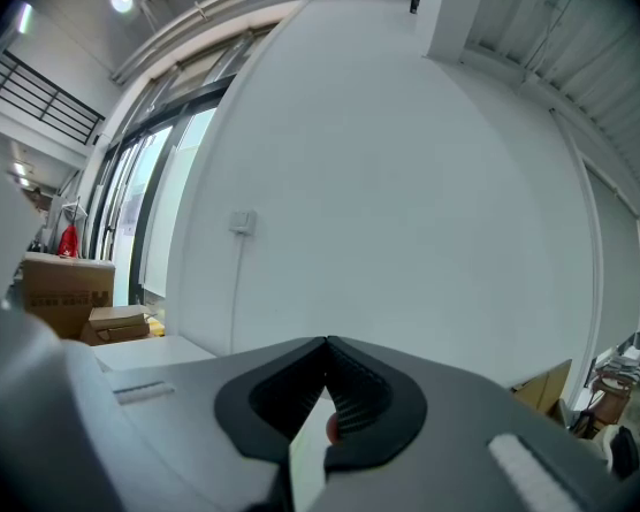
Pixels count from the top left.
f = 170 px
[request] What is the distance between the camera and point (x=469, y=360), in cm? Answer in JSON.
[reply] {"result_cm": 42.5}
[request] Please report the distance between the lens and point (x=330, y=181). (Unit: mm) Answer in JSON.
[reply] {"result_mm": 569}
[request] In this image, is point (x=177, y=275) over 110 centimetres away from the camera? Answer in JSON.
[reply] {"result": false}
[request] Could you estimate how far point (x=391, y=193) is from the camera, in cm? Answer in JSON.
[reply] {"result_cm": 52.9}
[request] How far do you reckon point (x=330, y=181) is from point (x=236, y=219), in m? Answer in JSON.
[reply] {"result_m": 0.362}
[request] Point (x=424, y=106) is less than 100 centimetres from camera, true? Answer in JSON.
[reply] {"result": true}
